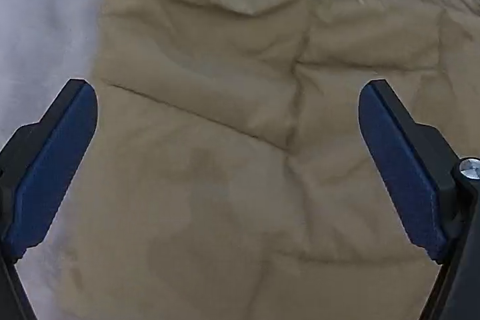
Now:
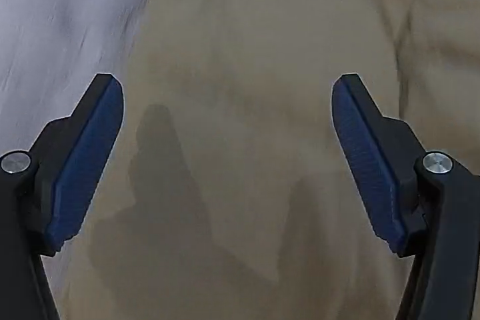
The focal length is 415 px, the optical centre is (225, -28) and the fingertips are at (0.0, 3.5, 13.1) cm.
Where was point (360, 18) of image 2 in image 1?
[266, 12]
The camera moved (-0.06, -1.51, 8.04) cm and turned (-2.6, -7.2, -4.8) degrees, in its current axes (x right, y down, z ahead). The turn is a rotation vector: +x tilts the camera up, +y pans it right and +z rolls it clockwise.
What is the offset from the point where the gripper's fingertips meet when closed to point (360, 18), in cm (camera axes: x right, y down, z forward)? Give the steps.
In image 1: (266, 12)
Lens distortion: too large to triangulate
Depth ≈ 18.2 cm
Right of the camera ≈ 6.1 cm
Down from the camera ≈ 2.1 cm
From the fingertips = (right, down, depth) − fingertips = (6.1, 2.1, 18.2) − (0.0, 3.5, 13.1) = (6.1, -1.4, 5.1) cm
Is that point where the fingertips would close? no
